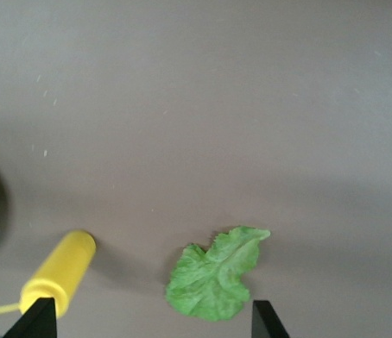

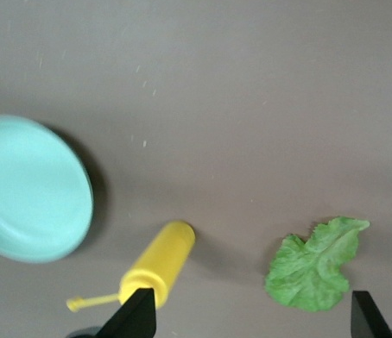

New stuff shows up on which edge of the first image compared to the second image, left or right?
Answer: right
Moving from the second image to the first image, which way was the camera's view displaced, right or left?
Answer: right
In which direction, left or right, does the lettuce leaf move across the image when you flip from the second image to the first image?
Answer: left
